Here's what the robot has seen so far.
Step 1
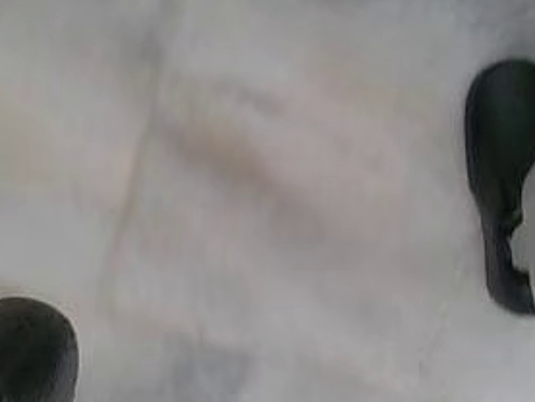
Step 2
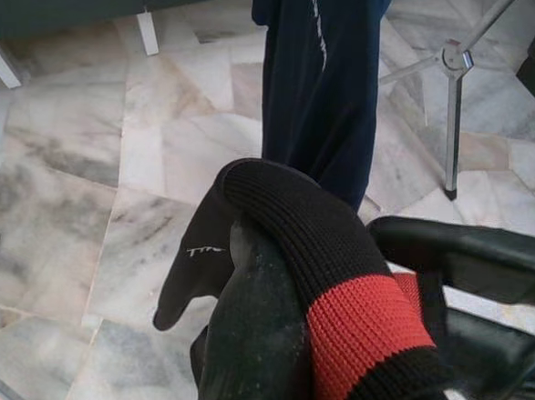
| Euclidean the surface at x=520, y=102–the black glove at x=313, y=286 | 1.420 meters. |
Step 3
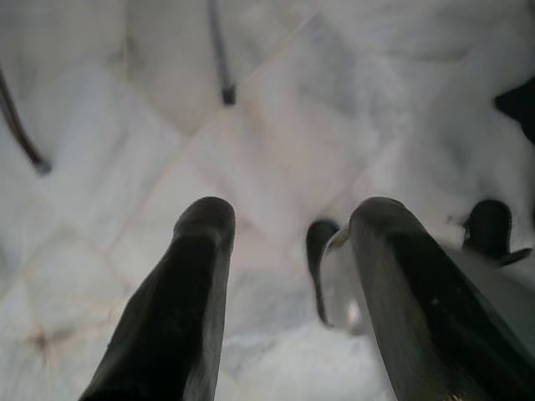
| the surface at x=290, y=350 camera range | 0.632 meters. |
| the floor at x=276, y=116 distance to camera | 0.623 meters. |
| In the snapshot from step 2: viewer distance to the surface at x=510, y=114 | 1.170 meters. |
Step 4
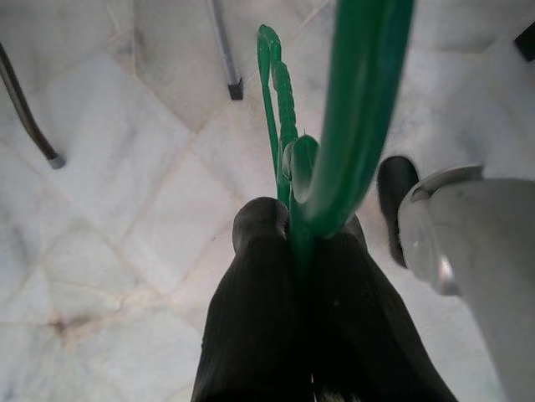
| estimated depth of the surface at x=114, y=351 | 0.715 meters. |
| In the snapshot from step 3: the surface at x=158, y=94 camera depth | 0.637 meters. |
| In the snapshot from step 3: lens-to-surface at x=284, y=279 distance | 0.629 meters. |
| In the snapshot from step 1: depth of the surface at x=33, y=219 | 0.651 meters. |
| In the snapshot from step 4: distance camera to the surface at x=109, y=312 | 0.707 meters. |
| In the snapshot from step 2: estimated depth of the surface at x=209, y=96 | 1.103 meters. |
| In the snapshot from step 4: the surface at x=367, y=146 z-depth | 0.083 meters. |
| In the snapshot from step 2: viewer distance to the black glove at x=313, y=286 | 0.069 meters. |
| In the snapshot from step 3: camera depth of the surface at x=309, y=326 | 0.628 meters. |
